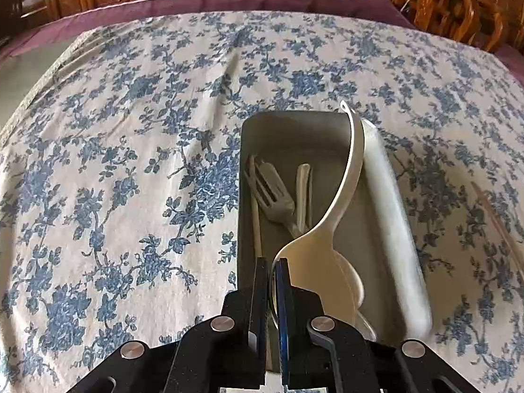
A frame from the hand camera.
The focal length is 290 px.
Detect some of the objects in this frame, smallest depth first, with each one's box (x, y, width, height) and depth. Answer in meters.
1. white plastic ladle: [275, 102, 89, 224]; 0.143 m
2. silver fork: [245, 160, 56, 78]; 0.260 m
3. gray metal tray: [237, 111, 169, 235]; 0.278 m

